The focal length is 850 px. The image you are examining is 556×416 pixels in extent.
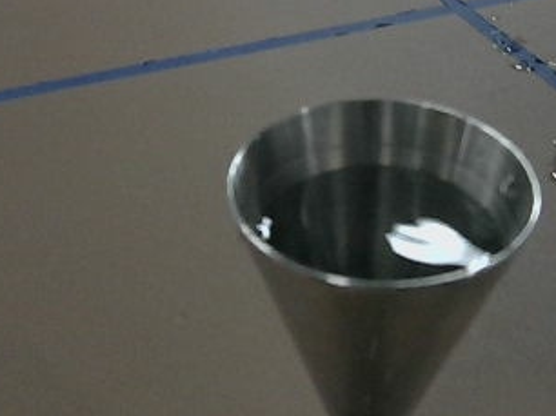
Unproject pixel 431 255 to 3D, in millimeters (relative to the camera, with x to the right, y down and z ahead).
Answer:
(26, 8, 142)

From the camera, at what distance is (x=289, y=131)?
141 mm

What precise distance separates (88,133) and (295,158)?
0.23m

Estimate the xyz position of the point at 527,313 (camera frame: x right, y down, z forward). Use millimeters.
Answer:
(79, 33, 266)

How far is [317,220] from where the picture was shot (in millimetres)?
145

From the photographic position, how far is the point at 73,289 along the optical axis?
28.1 cm

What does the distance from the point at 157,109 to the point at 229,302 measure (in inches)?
4.74

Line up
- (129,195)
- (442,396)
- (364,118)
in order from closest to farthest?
(364,118)
(442,396)
(129,195)

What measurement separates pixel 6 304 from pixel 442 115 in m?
0.18

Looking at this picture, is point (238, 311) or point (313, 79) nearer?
point (238, 311)

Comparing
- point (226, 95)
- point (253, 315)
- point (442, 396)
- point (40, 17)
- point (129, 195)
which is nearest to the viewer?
point (442, 396)

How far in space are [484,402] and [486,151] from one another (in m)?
0.13

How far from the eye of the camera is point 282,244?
142 millimetres

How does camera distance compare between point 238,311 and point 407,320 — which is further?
point 238,311

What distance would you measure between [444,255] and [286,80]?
250 millimetres

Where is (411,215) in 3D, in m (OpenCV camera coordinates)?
(0.023, 0.001, 0.144)

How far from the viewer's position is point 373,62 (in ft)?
1.29

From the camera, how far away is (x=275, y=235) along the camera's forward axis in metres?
0.14

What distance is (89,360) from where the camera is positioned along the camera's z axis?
0.26 metres

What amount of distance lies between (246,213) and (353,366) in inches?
1.17

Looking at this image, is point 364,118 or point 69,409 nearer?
point 364,118

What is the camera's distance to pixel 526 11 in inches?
16.93

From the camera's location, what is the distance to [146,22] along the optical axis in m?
0.43
